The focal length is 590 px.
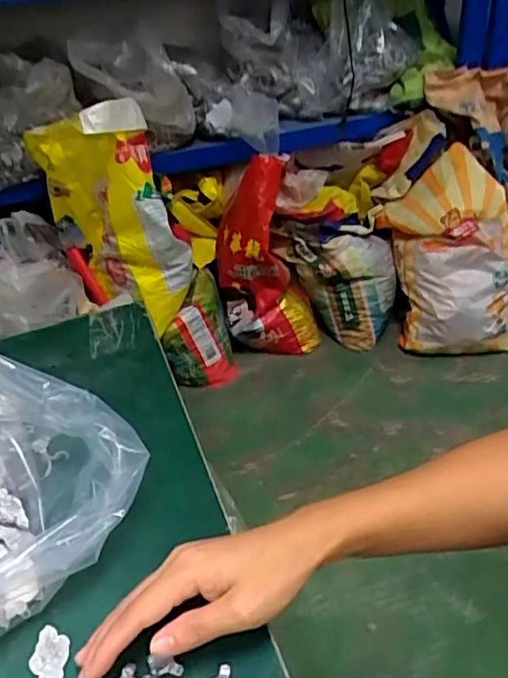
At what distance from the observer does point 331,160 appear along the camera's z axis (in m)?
1.782

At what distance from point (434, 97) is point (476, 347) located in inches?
28.61

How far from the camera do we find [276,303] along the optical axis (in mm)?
1719

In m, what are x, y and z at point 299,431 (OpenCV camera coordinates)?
(0.123, 0.249, 1.567)

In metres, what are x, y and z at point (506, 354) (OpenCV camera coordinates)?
(0.723, 0.044, 1.667)

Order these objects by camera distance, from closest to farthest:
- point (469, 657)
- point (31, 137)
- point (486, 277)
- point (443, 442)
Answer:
1. point (469, 657)
2. point (31, 137)
3. point (443, 442)
4. point (486, 277)

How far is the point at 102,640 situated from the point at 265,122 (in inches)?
63.34

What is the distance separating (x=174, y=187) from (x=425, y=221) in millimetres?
714

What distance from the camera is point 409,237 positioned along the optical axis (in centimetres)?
167.0

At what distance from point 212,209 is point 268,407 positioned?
0.611 meters

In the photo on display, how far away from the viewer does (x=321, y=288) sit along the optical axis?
1737 mm

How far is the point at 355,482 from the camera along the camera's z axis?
53.21 inches

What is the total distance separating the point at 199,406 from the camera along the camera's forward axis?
1.615 meters

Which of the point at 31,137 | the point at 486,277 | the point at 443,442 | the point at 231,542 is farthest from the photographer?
the point at 486,277

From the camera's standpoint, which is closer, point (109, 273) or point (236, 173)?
point (109, 273)

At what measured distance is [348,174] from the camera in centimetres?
183.4

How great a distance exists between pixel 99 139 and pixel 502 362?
1.208 metres

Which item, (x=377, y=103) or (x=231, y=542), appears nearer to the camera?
(x=231, y=542)

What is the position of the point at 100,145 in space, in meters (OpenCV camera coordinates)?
(-0.355, -0.449, 1.364)

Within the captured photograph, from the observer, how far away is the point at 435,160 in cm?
166.1

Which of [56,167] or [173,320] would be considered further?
[173,320]

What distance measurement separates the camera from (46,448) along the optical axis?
503 millimetres

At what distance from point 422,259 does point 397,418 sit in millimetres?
462
